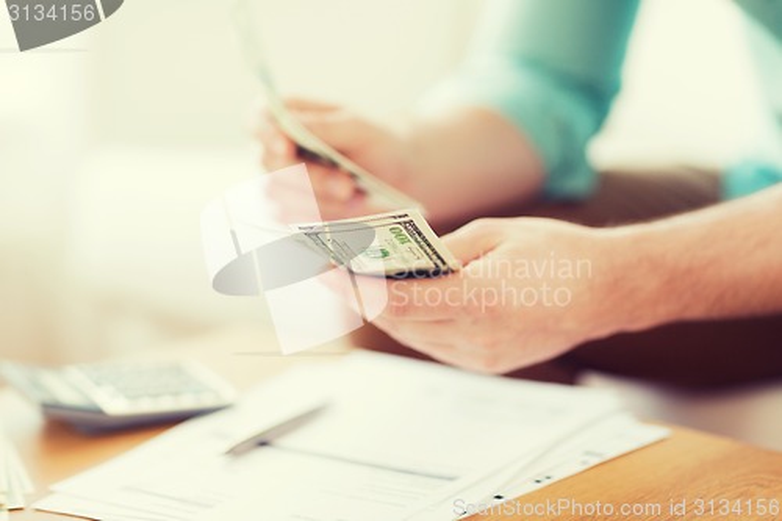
At what distance from the camera does the hundred dollar bill located at (382, 244) appear? Reply in plain English. Somewhere near 0.83 m.
What's the distance from my viewpoint to the pen located at (276, 431)? Reply in plain English. Roughly 0.95 m from the viewpoint.
